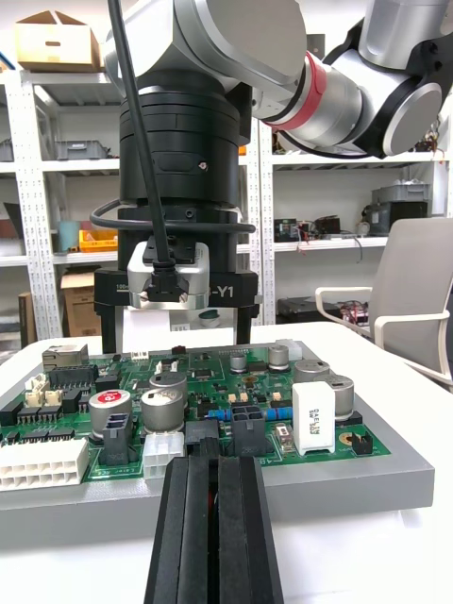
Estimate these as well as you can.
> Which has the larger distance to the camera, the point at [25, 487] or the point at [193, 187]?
The point at [193, 187]
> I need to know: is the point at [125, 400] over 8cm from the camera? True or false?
True
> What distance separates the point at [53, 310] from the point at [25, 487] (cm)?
Around 234.0cm
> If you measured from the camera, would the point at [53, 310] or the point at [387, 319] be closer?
The point at [387, 319]
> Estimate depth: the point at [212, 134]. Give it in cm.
Around 22.3cm
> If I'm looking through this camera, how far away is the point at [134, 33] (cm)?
Around 22.6cm
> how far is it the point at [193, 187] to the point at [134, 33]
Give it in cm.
Around 10.5cm
